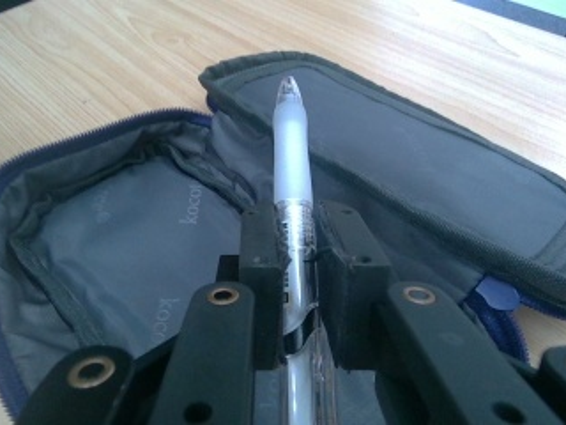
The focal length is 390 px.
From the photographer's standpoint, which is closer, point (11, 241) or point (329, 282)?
point (329, 282)

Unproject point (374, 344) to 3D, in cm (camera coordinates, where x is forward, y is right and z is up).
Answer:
(7.6, 1.8, -2.6)

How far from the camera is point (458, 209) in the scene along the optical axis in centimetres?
15.2

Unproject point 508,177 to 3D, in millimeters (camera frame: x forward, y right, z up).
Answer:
(181, 103, 16)

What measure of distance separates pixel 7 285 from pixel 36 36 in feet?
0.89

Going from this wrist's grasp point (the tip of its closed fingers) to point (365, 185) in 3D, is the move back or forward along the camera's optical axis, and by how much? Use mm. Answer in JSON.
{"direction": "forward", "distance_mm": 49}

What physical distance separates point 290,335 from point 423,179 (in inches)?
4.29

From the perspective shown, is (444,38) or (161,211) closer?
(161,211)

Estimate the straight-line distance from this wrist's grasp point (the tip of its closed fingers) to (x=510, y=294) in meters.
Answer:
0.08

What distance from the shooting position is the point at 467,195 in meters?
0.16

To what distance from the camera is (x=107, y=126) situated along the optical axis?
0.605ft

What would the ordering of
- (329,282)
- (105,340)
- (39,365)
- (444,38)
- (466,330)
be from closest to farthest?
(466,330) → (329,282) → (39,365) → (105,340) → (444,38)

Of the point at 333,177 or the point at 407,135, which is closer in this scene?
the point at 333,177

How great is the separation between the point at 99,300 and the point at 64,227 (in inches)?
1.80

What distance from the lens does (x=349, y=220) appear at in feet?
0.31

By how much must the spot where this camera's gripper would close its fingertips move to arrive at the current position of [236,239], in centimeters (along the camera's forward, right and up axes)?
(7.4, -2.6, -0.7)

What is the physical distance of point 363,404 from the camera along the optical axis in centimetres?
13.3

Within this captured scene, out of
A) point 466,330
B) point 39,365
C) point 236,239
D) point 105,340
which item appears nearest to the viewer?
point 466,330

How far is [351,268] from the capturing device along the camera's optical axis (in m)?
0.07

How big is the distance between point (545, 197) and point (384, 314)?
144 millimetres

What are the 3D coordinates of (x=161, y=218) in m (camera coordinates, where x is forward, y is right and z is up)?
(0.191, -0.061, -0.003)

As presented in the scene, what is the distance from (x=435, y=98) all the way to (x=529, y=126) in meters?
0.06

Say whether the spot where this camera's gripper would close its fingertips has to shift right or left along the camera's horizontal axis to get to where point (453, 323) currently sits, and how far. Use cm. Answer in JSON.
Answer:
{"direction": "right", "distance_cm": 2.4}

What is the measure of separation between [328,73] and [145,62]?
0.467 ft

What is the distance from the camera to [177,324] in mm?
162

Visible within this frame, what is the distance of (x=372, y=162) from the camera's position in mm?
173

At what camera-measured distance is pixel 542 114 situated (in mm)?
250
